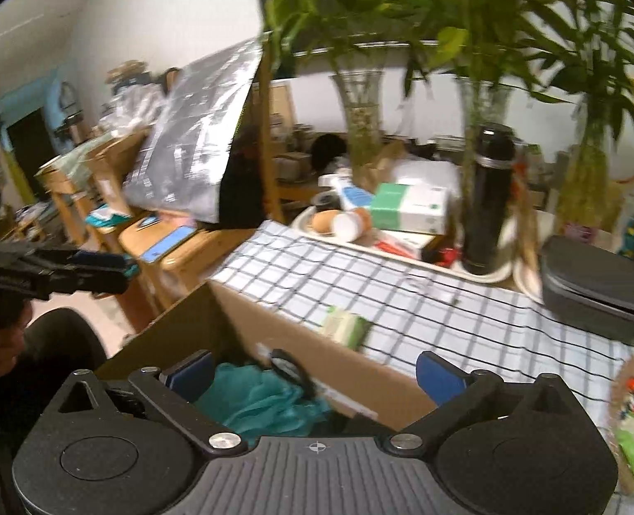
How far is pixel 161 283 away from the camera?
0.938 metres

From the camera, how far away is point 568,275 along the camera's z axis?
1.066 ft

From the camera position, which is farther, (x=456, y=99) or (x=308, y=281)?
(x=456, y=99)

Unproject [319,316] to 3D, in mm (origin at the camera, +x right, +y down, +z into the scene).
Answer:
(3, 87, 454)

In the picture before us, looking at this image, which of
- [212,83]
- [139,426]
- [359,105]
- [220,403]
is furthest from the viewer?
[212,83]

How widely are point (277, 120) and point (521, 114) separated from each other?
3.253ft

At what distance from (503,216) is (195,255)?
2.182ft

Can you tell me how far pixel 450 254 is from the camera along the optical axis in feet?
1.647

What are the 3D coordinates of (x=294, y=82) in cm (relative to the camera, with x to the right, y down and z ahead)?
(-10.2, -80.1, 125.4)

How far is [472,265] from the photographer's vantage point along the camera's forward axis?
1.526 ft

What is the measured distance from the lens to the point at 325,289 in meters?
0.498

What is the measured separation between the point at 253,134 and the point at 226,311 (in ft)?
2.178

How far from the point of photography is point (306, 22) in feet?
1.535

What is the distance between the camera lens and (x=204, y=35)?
1.216m

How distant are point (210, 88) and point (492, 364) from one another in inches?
36.74

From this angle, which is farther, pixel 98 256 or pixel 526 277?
pixel 526 277

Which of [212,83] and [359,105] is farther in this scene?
[212,83]

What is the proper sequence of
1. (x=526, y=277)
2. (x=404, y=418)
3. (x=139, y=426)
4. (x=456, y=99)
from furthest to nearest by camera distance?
1. (x=456, y=99)
2. (x=526, y=277)
3. (x=404, y=418)
4. (x=139, y=426)

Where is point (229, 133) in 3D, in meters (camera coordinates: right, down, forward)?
(-0.213, -0.307, 0.697)

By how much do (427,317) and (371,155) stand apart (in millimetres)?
393

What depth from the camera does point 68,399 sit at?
5.8 cm

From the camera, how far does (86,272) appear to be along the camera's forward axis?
0.182 meters

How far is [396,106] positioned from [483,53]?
29.53 inches
